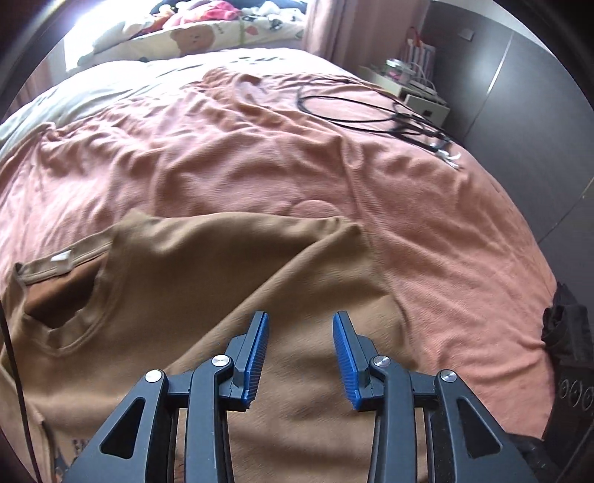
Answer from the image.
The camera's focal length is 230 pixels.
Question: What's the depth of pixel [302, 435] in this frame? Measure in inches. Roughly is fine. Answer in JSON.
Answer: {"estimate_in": 4}

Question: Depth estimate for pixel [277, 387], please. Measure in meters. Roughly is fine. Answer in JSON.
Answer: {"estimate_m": 0.13}

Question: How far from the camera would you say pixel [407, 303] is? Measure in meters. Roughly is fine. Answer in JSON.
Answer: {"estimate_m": 0.17}

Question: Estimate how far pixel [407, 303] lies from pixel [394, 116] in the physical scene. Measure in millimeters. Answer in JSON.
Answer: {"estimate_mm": 332}

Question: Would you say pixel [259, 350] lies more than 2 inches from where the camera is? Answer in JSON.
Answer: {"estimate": true}

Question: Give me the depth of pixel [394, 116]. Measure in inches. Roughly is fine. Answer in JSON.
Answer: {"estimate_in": 13}

